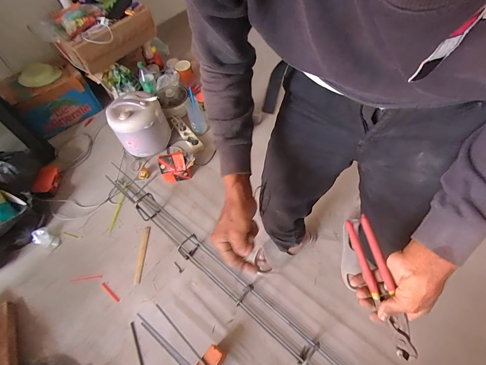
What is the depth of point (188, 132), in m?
1.412
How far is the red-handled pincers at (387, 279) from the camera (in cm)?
41.1
